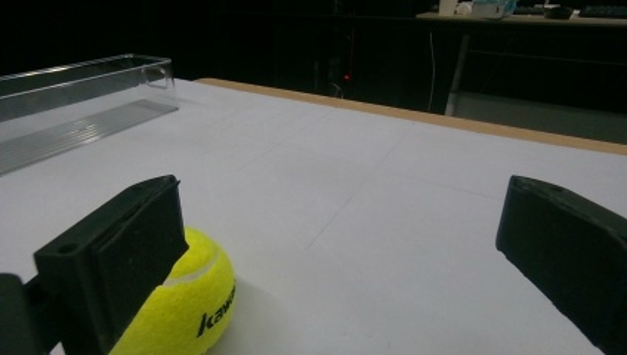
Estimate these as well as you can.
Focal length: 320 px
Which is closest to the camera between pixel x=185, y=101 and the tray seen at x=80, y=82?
Of pixel x=185, y=101 and the tray seen at x=80, y=82, the camera is closer to the tray seen at x=80, y=82.

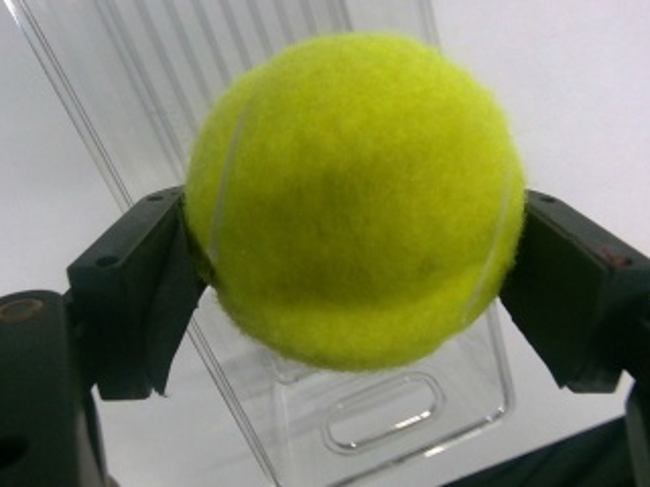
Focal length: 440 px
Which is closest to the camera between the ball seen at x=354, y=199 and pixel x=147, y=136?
Of the ball seen at x=354, y=199 and pixel x=147, y=136, the camera is closer to the ball seen at x=354, y=199.

